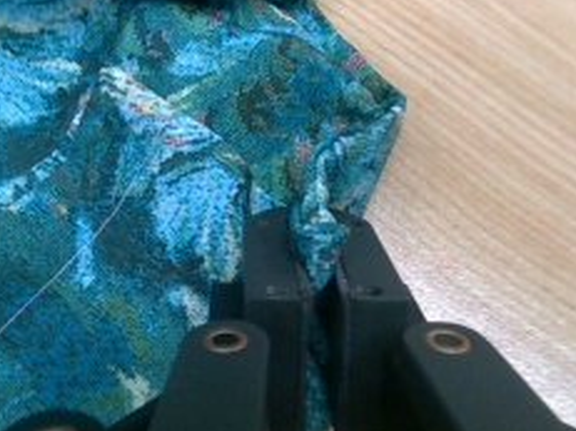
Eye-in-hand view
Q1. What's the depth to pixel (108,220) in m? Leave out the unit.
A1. 0.094

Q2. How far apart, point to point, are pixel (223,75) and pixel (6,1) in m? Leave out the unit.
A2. 0.072

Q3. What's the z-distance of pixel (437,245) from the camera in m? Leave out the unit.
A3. 0.120

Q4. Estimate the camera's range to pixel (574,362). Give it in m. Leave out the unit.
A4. 0.112

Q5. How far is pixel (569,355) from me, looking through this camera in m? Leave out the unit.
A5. 0.112

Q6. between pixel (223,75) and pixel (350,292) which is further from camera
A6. pixel (223,75)

